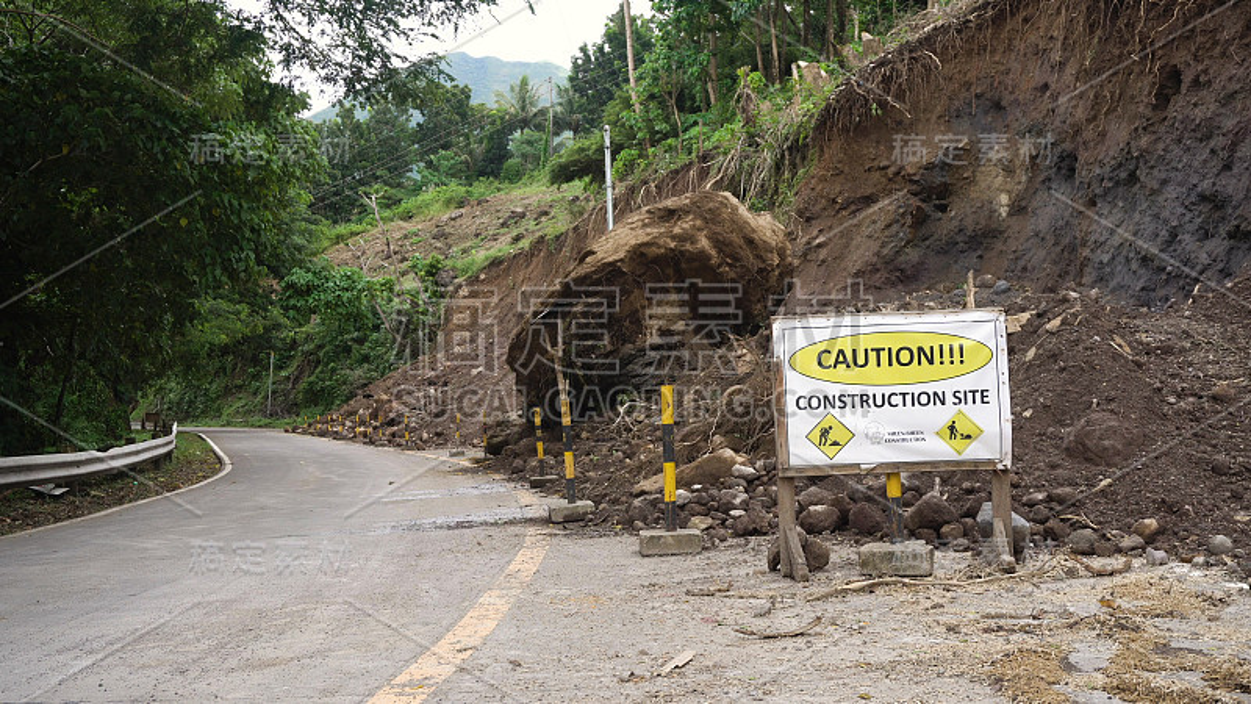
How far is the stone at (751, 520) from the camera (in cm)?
780.1
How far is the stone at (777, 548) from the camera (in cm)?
628.1
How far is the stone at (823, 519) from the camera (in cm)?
745.9
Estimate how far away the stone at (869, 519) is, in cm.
739.6
